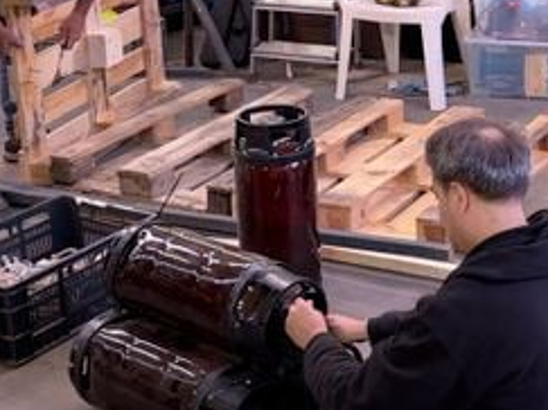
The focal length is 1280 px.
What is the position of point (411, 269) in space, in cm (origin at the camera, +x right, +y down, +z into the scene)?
(43, 20, 397)

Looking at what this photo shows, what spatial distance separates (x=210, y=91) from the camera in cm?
563

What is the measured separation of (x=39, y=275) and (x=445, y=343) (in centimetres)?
166

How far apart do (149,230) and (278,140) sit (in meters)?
0.56

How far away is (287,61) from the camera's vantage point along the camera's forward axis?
21.1 ft

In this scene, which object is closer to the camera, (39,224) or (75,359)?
(75,359)

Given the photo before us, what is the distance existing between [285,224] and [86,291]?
0.62 meters

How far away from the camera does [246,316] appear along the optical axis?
2.89 m

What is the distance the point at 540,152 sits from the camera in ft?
16.4

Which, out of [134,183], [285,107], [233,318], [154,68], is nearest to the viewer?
[233,318]

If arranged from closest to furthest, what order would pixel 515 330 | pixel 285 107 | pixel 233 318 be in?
pixel 515 330 → pixel 233 318 → pixel 285 107

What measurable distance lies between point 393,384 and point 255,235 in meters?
1.44

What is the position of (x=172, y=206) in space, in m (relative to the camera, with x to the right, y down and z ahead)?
(-0.35, 0.00, 4.52)

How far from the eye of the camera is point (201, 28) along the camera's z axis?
6841mm

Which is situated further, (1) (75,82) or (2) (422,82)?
(2) (422,82)

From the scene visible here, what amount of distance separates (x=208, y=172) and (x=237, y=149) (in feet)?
4.60

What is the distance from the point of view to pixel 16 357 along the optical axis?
3.59 metres

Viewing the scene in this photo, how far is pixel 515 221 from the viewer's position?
7.48 feet

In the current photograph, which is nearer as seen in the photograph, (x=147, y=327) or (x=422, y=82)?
(x=147, y=327)

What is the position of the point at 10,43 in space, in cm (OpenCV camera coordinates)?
(-94, -58, 465)

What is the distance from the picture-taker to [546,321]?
2.21 m

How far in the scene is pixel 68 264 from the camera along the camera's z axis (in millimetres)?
3680

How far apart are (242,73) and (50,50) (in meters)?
1.87
